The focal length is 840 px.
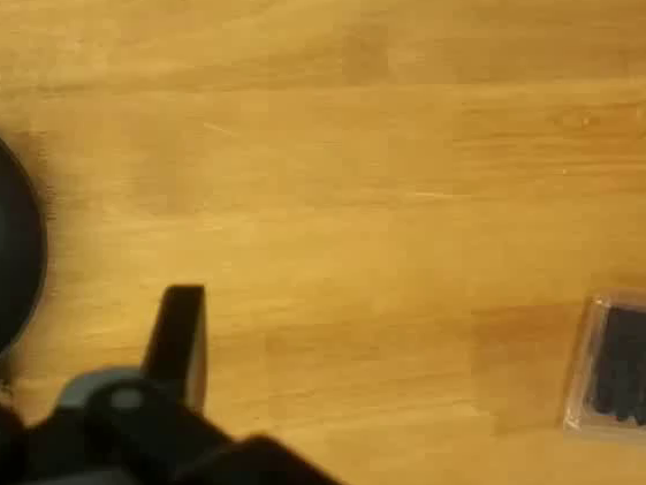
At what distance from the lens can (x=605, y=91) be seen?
0.577 metres

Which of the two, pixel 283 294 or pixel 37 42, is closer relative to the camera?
pixel 37 42

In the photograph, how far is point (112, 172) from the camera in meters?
0.502

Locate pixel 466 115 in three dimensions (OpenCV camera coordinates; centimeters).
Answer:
(9.3, -8.3, 55.4)

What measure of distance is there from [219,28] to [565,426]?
37.4 cm

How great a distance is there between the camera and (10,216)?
0.473 m

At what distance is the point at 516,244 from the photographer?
58.3 cm

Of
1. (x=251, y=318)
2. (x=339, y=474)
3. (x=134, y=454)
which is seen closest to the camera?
(x=134, y=454)

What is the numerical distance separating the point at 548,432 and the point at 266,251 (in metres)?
0.252

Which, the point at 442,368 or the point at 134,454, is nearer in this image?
the point at 134,454

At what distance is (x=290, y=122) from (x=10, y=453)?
1.421 feet

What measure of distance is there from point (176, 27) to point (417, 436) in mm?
319

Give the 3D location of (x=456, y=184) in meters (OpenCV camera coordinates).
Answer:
(0.087, -0.038, 0.563)

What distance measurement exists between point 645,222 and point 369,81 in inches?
8.95

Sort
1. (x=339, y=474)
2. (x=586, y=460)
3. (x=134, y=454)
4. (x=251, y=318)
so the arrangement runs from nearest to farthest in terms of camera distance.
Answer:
(x=134, y=454) → (x=251, y=318) → (x=339, y=474) → (x=586, y=460)

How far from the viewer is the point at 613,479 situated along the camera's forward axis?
25.40 inches

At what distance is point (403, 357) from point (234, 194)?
164mm

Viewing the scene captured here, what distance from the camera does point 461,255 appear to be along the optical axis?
0.574 meters

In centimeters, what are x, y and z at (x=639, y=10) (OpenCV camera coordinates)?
(20.9, -15.4, 57.2)

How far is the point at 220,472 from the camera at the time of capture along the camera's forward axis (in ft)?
0.302

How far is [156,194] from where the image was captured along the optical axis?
1.677ft

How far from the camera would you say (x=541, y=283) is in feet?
1.951
